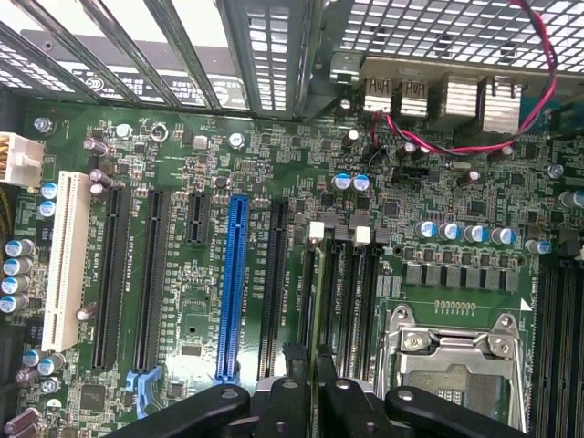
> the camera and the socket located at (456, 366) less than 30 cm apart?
yes
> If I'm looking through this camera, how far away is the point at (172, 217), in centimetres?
18.5
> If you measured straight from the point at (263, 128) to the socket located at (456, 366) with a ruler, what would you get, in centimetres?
15.8
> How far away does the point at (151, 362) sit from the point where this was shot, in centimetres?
17.9
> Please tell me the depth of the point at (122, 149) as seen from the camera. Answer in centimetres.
18.5
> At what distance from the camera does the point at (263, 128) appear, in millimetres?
188
